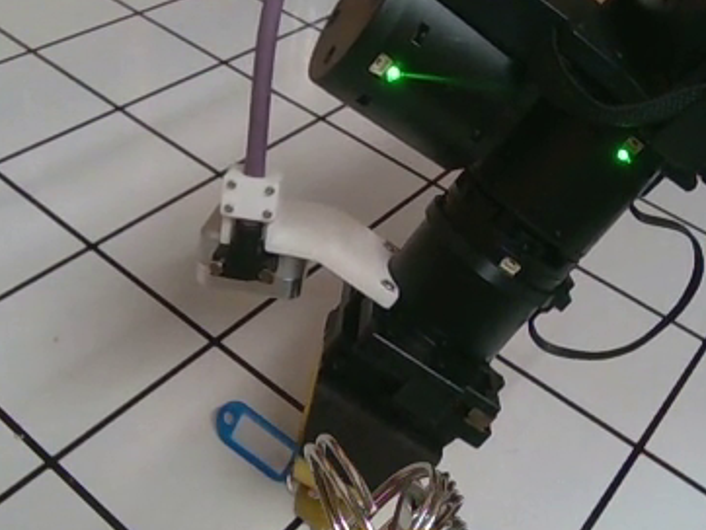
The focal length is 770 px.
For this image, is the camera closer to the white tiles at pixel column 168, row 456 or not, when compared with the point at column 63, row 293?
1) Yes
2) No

1

